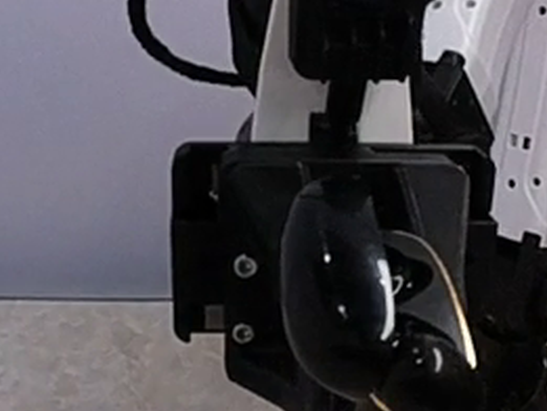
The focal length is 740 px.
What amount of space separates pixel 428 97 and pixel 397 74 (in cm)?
14.3

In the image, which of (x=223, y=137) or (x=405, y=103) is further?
(x=223, y=137)

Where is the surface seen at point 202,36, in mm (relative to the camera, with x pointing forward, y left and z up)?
(702, 67, 163)

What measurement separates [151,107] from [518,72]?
0.387m

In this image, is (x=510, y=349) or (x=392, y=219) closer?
(x=392, y=219)

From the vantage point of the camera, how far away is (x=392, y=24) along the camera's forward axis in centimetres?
18.9

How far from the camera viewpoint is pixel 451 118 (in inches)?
13.26

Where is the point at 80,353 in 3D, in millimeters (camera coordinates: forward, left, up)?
(671, 180, -140)

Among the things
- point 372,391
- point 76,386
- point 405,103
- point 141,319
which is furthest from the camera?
point 141,319

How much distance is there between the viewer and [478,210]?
22.6cm

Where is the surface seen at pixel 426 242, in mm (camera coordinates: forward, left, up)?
(159, -33, -8)

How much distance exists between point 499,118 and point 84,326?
0.446m

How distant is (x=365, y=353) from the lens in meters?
0.116

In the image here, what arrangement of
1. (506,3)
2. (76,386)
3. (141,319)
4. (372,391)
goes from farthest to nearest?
(141,319)
(76,386)
(506,3)
(372,391)

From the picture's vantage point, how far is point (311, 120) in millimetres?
219

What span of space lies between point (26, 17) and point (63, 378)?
36.0cm

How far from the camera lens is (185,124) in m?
0.746

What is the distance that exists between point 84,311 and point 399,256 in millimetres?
629

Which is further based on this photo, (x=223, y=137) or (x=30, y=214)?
(x=30, y=214)

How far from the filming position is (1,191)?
0.797 m

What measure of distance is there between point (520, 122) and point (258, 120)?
0.997 ft

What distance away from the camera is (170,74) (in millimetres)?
724

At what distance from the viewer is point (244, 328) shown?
200 millimetres
